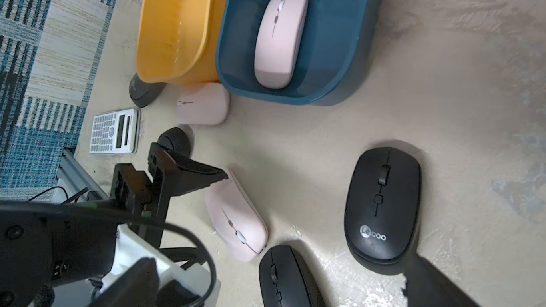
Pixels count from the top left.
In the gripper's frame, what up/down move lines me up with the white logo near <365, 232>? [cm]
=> The gripper's vertical error to the white logo near <365, 232>, expressed in its own frame, is 8.3 cm down.
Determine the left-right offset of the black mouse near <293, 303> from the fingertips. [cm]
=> Lining my fingers up with the black mouse near <293, 303> takes a sideways move of 1.2 cm right.
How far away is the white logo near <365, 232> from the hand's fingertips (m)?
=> The white logo near <365, 232> is located 0.146 m from the end effector's fingertips.
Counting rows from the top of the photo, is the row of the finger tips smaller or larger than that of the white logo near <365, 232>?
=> The row number is larger for the finger tips.
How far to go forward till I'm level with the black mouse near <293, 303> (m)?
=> Looking down the gripper's axis, the fingertips are behind the black mouse near <293, 303> by 0.094 m.
